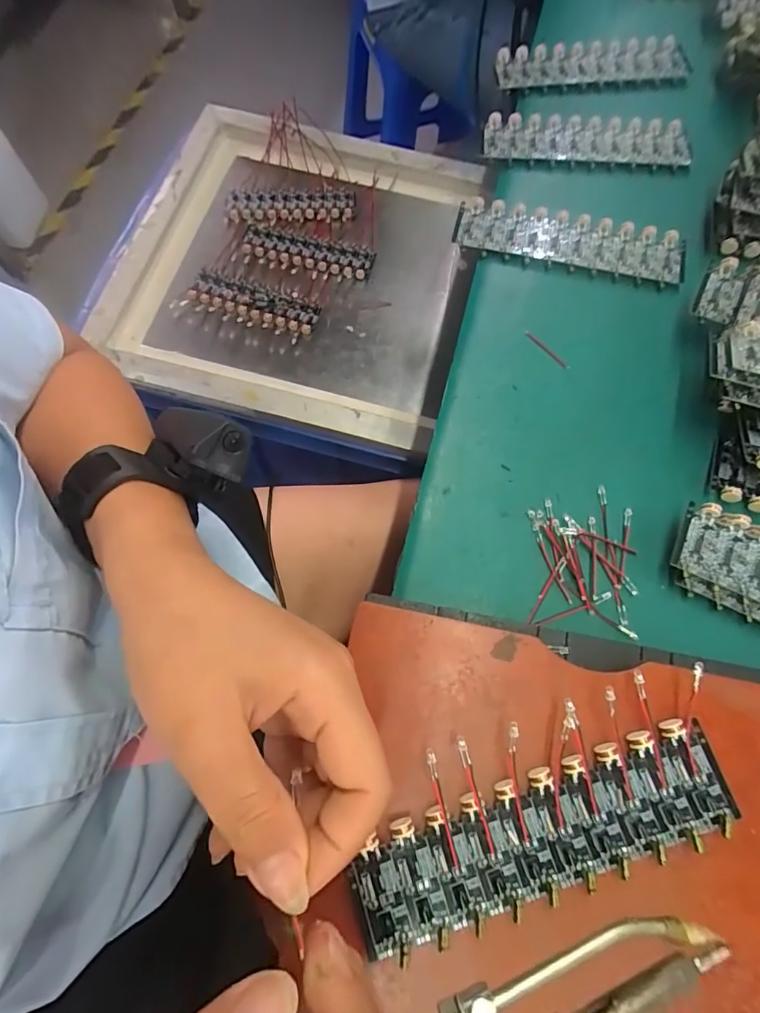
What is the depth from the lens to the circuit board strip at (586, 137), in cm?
38.2
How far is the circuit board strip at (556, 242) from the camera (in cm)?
35.5
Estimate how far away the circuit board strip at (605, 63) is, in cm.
41.0
